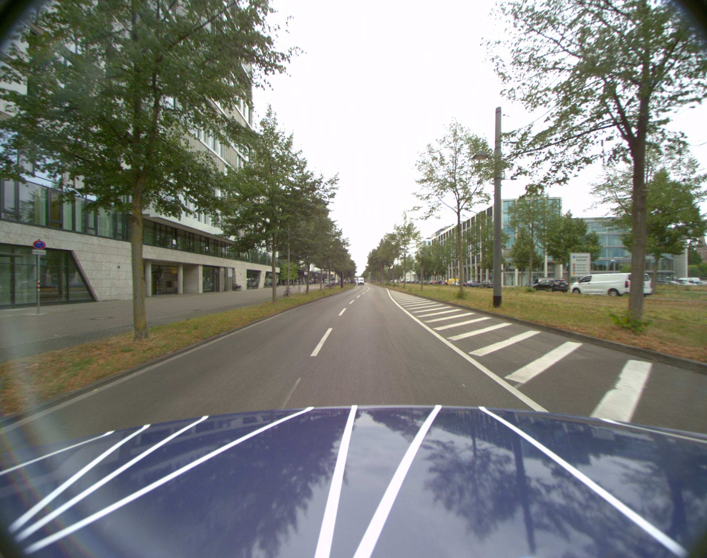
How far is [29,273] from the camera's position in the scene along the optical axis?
47.2 ft

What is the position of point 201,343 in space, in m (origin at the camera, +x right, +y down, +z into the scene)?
(-4.02, 1.61, 6.51)

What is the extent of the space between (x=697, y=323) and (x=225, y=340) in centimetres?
1429

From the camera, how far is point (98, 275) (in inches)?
692

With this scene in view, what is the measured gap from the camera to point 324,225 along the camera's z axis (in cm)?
2339

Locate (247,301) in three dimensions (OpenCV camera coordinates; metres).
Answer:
(-9.05, 1.66, 20.97)

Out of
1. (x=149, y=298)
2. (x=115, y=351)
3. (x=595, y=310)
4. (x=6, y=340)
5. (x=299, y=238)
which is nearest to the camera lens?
(x=115, y=351)

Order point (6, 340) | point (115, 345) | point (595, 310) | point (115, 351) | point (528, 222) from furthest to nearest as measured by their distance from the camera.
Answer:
point (528, 222), point (595, 310), point (6, 340), point (115, 345), point (115, 351)

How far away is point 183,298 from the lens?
22428 mm

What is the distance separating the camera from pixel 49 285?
49.9 feet

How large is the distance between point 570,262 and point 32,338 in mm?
43078

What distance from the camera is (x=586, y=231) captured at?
34.0m

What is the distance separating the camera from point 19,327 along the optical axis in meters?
9.41

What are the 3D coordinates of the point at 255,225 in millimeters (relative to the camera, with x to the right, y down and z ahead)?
(-5480, -3113, 13641)

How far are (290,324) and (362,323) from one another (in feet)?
9.14

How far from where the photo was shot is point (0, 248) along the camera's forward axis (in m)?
12.9

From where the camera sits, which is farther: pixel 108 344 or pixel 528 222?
pixel 528 222

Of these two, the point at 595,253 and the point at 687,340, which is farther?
the point at 595,253

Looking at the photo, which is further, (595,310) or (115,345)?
(595,310)

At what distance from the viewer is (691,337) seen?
599cm

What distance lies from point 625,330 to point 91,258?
27.1 metres

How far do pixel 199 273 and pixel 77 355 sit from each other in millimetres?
26813

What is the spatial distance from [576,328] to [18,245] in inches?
999
